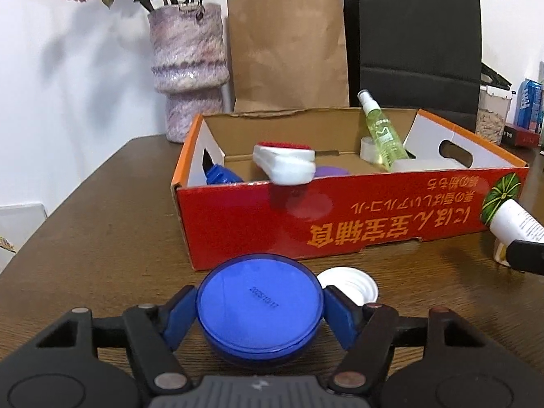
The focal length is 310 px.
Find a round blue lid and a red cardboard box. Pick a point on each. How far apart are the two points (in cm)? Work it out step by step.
Round blue lid: at (259, 304), depth ≈ 14.2 cm
Red cardboard box: at (341, 214), depth ≈ 21.0 cm
Difference in the image plane ≈ 7.2 cm
Depth difference = 21.0 − 14.2 = 6.8 cm
Total distance = √(difference in the image plane² + depth difference²) = √(7.2² + 6.8²) = 9.9 cm
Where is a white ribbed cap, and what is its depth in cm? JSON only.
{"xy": [369, 104], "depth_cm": 38.2}
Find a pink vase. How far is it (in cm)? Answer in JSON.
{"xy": [189, 67], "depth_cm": 43.1}
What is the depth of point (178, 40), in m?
0.404
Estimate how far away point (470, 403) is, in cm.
4.3
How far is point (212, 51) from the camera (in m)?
0.436
